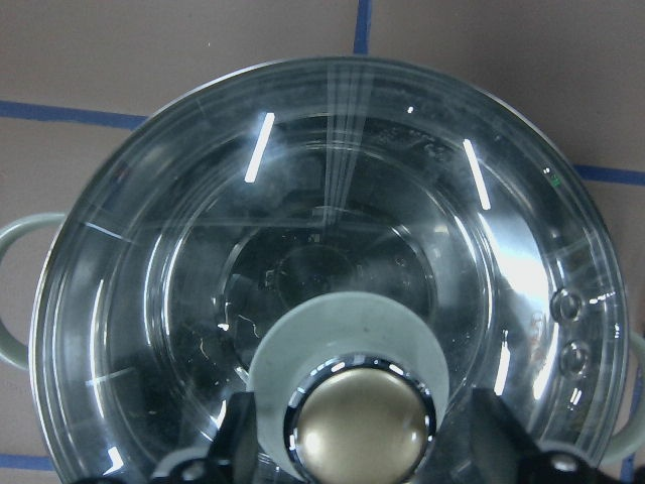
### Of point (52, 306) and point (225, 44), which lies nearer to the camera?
point (52, 306)

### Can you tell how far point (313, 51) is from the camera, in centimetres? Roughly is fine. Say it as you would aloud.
thirty-one centimetres

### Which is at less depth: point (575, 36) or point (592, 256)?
point (592, 256)

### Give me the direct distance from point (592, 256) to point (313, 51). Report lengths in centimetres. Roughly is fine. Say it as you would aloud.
twenty-one centimetres

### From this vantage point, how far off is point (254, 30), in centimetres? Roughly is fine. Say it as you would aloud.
thirty centimetres

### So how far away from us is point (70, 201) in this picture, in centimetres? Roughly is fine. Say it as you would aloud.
thirty-one centimetres

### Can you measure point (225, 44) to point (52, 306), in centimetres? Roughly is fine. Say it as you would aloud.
twenty centimetres

